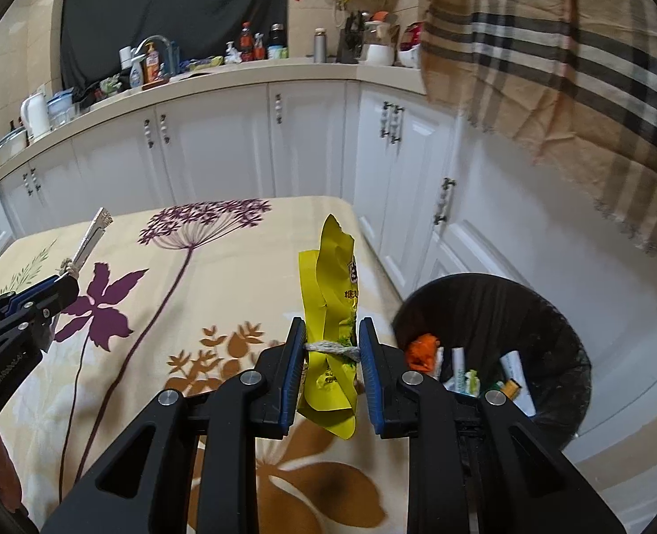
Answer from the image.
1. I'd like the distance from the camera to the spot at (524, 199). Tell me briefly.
The camera sees the spot at (524, 199) at a depth of 362 millimeters.
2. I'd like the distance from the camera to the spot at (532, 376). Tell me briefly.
The camera sees the spot at (532, 376) at a depth of 308 millimeters.
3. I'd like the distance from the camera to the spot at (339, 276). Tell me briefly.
The camera sees the spot at (339, 276) at a depth of 124 millimeters.
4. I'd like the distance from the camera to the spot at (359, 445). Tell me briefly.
The camera sees the spot at (359, 445) at a depth of 133 millimeters.
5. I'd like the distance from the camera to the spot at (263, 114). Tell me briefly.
The camera sees the spot at (263, 114) at a depth of 897 millimeters.
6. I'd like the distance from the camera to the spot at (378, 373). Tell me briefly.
The camera sees the spot at (378, 373) at a depth of 81 millimeters.
